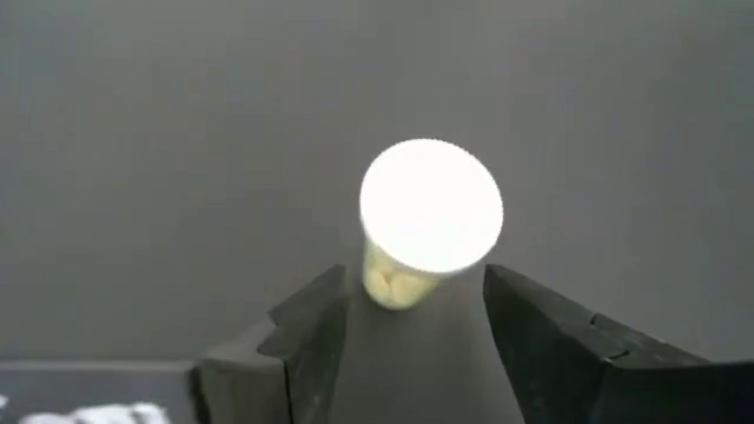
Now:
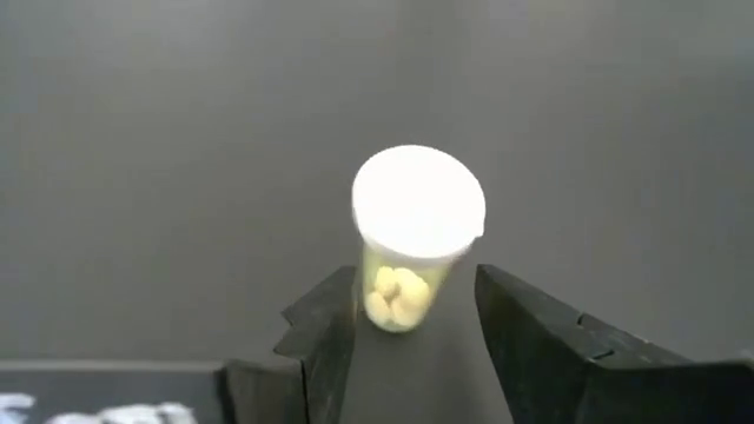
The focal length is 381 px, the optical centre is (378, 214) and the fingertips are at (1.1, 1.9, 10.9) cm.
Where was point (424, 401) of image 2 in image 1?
[427, 376]
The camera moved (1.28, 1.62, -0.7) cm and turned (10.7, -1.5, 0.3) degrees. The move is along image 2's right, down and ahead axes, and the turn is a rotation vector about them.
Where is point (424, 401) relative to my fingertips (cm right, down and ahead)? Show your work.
Same point in image 1: (427, 376)
Lens distortion: small
Without the rotation = (427, 376) rotated by (-10.7, 1.5, -0.3) degrees = (444, 469)
Shift in y = 469 - 401 = 68 px
Pixels from centre = 469 - 214 = 255 px
Depth = (focal length × move down - pixels from centre × move ahead) / shift = (381 × 1.62 - 255 × (-0.7)) / 68 = (617.22 - (-178.5)) / 68 = 795.72 / 68 = 11.7 cm
Right of the camera = (x - centre x) × depth / focal length = (424 - 378) × 11.7 / 381 = 1.4 cm
Down from the camera = (y - centre y) × depth / focal length = (401 - 214) × 11.7 / 381 = 5.7 cm
From the fingertips = (right, down, depth) - fingertips = (1.4, 5.7, 11.7) - (1.1, 1.9, 10.9) = (0.3, 3.8, 0.8) cm
Would closing now pinch that exact spot? no
